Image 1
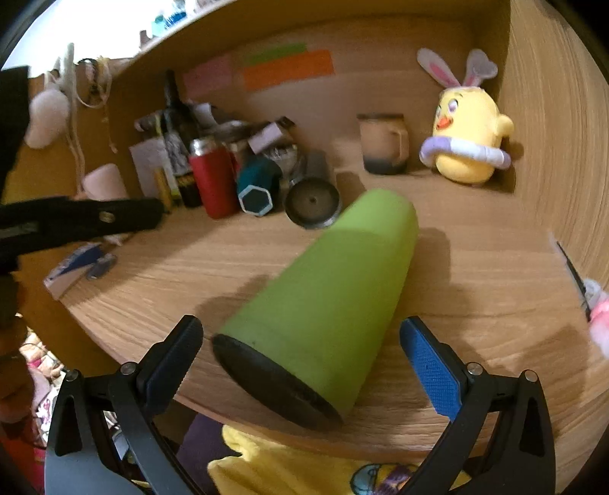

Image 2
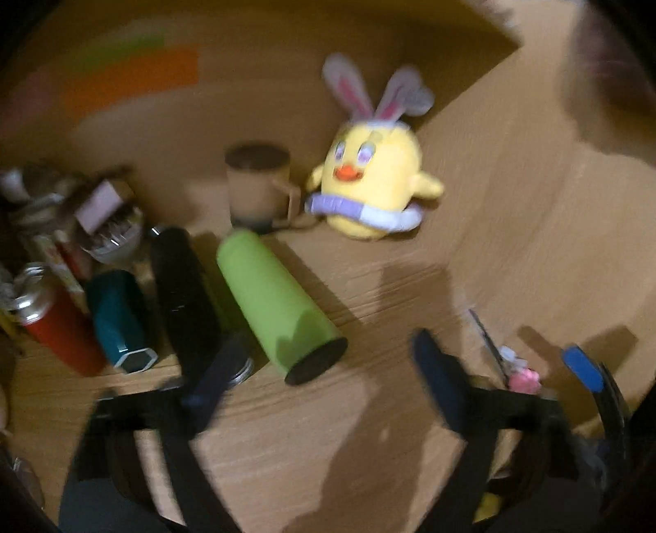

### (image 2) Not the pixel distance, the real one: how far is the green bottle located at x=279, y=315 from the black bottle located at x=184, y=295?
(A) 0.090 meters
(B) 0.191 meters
A

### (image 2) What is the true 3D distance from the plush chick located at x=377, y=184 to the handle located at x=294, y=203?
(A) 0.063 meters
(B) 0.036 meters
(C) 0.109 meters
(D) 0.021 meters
C

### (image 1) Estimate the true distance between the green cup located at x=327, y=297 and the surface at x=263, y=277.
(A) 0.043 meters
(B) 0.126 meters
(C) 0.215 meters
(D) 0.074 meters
B

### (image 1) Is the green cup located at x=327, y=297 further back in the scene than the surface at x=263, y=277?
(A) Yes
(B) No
B

